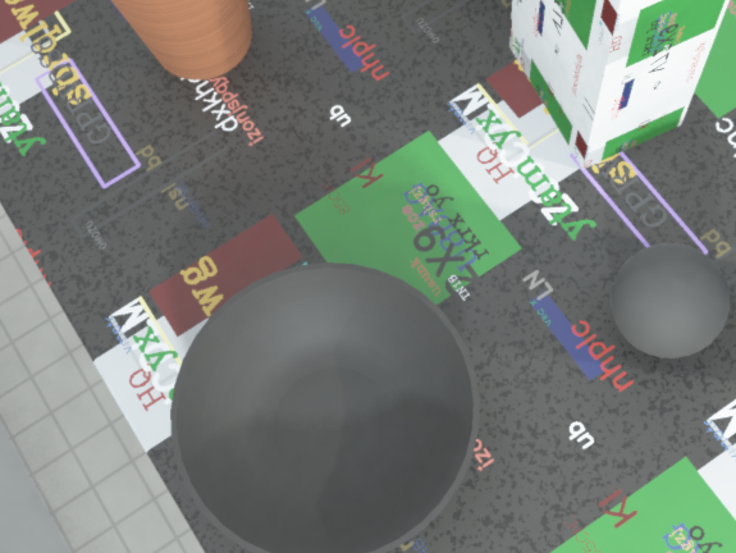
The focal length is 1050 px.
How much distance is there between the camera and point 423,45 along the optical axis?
2.015 ft

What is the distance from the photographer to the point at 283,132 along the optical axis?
602mm

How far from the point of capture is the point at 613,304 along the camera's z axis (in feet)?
1.69

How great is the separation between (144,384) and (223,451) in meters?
0.07

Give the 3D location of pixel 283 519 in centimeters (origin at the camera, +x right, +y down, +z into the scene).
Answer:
(-4.1, 11.7, 50.8)

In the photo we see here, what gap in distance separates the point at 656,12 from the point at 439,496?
0.24 metres

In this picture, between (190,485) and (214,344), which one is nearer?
(190,485)

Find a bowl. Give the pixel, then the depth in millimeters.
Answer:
(324, 415), 537 millimeters

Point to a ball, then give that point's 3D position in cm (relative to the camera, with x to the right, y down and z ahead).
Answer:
[670,300], at (14.1, 1.1, 49.0)

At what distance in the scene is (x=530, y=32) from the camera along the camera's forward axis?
561 mm

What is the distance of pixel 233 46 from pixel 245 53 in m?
0.02

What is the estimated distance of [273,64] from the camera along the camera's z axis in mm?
619

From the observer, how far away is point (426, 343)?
0.52 metres

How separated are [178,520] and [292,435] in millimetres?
851

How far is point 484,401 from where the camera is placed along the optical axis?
536mm

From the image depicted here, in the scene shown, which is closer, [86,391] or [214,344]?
[214,344]

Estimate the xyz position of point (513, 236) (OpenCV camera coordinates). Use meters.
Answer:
(0.079, -0.022, 0.567)

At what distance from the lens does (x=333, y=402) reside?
1.769ft

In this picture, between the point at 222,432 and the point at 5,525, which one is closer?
the point at 222,432
